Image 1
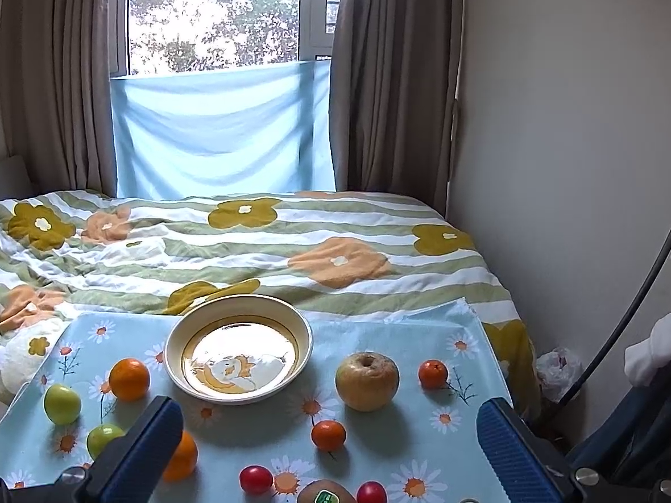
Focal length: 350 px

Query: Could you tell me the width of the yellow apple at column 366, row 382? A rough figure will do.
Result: 72 millimetres.
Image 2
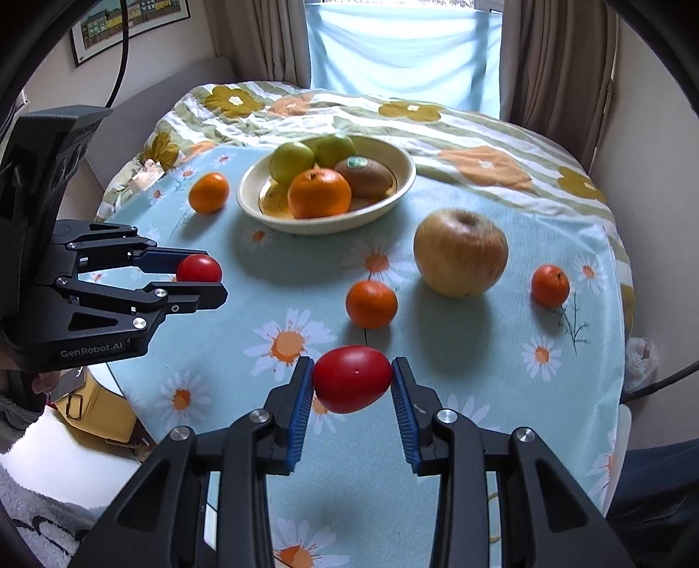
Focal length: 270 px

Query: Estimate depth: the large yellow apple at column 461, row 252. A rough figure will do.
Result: 161 millimetres.
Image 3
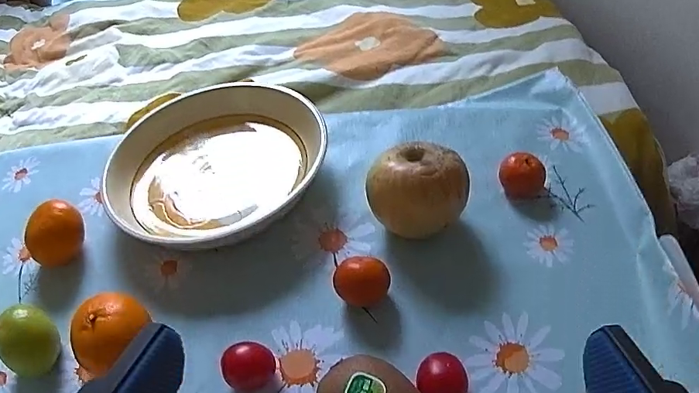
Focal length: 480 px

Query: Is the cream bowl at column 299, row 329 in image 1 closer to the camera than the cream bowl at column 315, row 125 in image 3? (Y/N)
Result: N.
